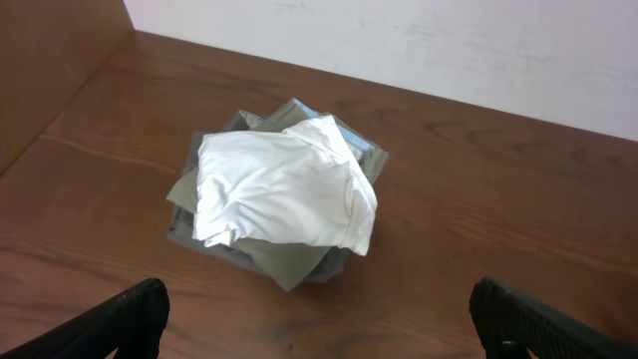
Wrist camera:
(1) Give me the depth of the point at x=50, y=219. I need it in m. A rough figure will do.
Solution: 0.51
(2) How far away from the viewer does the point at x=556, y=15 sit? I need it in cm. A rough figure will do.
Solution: 57
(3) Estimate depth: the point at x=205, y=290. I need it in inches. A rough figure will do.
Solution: 19
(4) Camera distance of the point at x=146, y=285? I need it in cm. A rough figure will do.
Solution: 8
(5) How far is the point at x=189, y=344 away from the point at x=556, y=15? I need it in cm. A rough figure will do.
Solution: 80
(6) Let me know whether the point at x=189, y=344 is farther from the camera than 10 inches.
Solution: Yes
